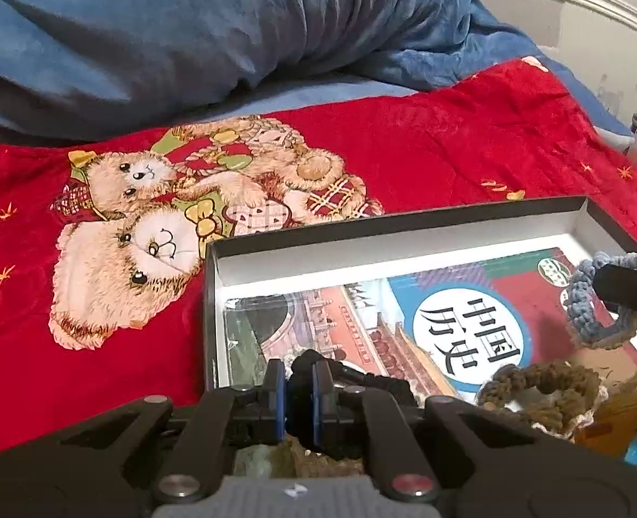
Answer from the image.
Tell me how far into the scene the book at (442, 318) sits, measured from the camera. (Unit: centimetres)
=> 23.9 cm, roughly.
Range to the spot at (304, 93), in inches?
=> The spot at (304, 93) sits about 24.4 in away.
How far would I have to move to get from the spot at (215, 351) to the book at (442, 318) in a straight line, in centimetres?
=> Approximately 13.7 cm.
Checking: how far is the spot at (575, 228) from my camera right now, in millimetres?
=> About 308 mm.
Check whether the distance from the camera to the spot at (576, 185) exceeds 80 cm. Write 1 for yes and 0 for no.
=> 0
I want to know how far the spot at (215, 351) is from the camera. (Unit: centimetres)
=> Somewhere near 19.7 cm.
